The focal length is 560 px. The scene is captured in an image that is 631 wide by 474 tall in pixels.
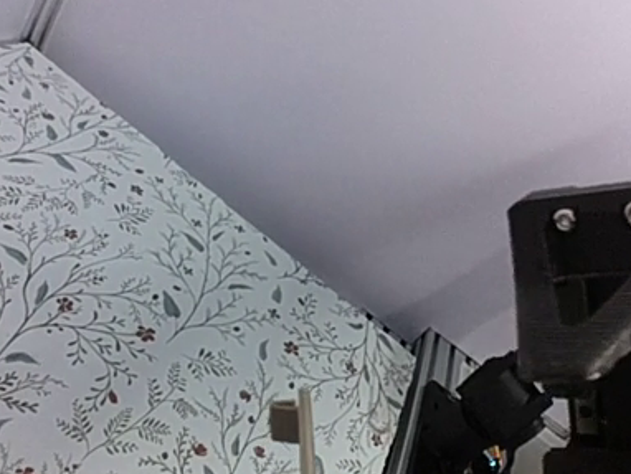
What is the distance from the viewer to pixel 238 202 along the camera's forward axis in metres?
0.773

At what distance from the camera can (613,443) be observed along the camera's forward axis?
6.84 inches

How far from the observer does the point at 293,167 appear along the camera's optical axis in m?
0.735

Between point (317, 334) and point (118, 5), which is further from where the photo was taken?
point (118, 5)

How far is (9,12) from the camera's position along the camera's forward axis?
678mm

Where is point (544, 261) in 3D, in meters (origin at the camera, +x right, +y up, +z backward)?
(0.057, -0.006, -0.132)

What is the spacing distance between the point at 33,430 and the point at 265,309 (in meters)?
0.296

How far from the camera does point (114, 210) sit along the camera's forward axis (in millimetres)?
569

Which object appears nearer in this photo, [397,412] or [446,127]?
[397,412]

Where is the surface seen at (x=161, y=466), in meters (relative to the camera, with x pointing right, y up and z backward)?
(-0.115, -0.170, -0.385)

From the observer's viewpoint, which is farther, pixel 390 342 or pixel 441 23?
pixel 390 342

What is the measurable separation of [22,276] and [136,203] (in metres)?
0.187

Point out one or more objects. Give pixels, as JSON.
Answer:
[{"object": "cover", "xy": [306, 453]}]

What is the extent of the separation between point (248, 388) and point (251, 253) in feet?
0.668

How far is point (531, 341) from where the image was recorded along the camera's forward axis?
109 mm

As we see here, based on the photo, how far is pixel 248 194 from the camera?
0.765 meters

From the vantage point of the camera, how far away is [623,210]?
13.9 cm

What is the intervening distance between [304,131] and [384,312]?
271mm
